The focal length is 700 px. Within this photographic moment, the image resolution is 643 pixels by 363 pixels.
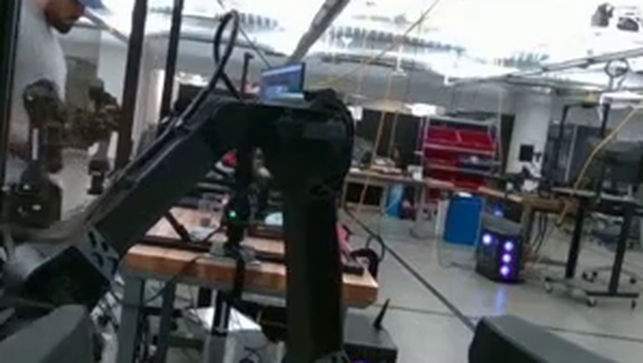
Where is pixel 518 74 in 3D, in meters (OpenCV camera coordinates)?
(1.462, -0.802, 5.631)

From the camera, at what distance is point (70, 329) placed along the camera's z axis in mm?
90

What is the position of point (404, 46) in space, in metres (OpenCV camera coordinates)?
(0.606, -1.026, 5.571)

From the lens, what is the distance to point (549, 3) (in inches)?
216.65

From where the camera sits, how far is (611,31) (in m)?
5.541

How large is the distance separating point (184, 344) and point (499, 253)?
11.979ft

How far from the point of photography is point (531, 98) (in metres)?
5.746

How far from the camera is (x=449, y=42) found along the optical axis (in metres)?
5.557

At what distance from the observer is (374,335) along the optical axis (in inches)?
106.31

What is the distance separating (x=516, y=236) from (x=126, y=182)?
5675mm

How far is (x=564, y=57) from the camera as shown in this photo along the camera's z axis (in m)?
5.586

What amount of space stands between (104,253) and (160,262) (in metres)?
1.350

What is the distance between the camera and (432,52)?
558.2cm

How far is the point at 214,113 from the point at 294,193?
0.350 feet

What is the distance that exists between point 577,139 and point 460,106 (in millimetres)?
906

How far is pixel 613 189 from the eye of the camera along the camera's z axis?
5.768 meters

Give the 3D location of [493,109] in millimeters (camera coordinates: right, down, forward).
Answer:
(1306, -557, 5761)
